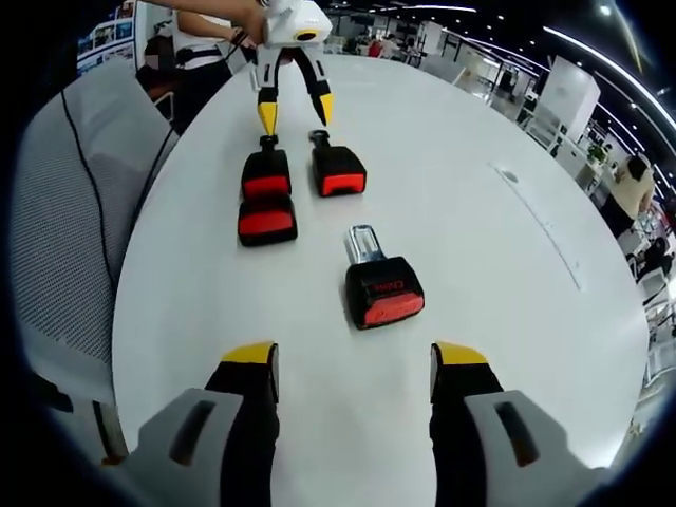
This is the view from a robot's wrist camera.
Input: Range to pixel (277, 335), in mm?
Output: 151 millimeters
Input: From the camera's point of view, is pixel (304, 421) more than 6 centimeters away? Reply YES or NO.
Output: YES
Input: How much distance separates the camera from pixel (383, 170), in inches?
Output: 11.4 inches
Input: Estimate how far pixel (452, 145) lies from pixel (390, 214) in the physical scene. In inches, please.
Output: 11.1 inches
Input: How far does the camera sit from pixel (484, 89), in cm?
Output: 281.4 centimeters
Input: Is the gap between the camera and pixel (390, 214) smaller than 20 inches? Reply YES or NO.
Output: YES
